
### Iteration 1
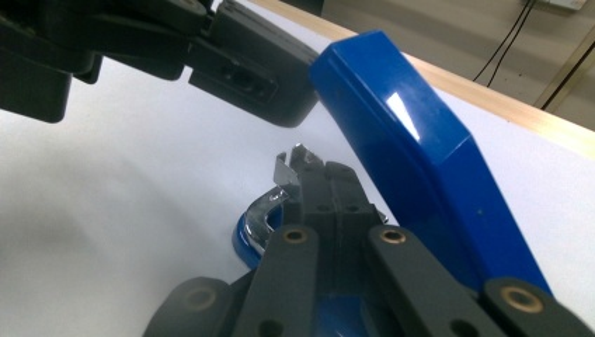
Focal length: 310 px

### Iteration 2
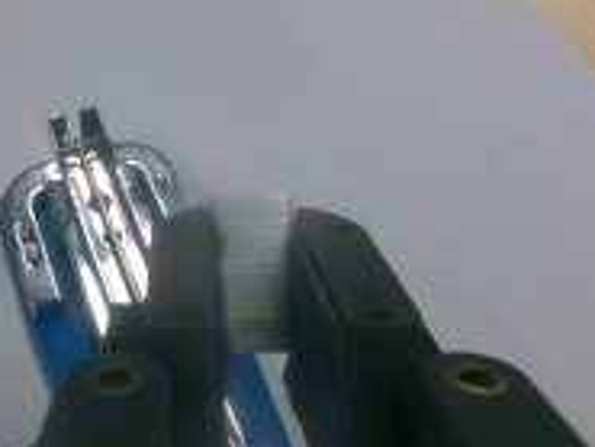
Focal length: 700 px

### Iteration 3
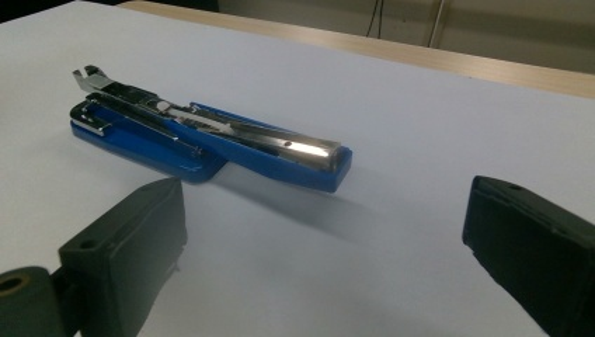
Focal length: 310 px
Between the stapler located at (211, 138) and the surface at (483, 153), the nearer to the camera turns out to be the stapler located at (211, 138).
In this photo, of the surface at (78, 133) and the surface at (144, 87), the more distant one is the surface at (144, 87).
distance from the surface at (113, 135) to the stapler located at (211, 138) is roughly 0.09 meters
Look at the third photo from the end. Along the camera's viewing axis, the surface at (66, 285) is 0.12 meters out.
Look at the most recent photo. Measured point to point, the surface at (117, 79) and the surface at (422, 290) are 0.31 meters apart.
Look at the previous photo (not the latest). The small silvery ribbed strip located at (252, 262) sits 0.11 meters from the camera.
